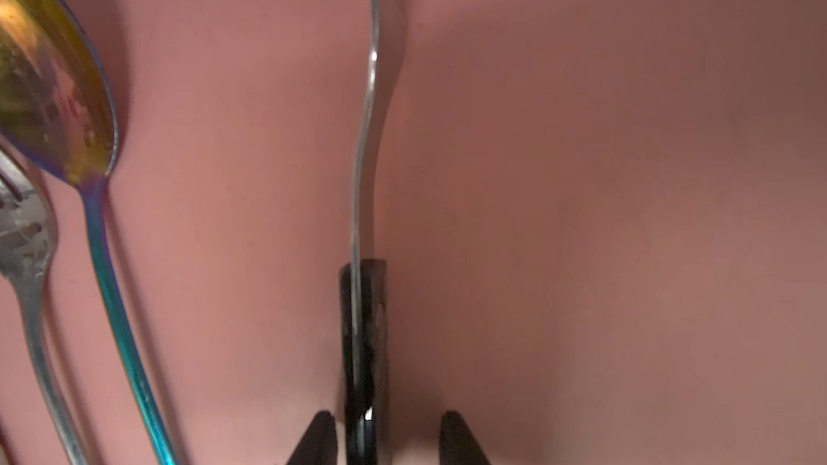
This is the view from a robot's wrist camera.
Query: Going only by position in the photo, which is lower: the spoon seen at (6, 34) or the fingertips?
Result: the fingertips
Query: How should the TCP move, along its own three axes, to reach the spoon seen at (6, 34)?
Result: 8.7 centimeters left, 8.6 centimeters up and 2.8 centimeters forward
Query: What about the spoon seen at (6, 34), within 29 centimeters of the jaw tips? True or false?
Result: true
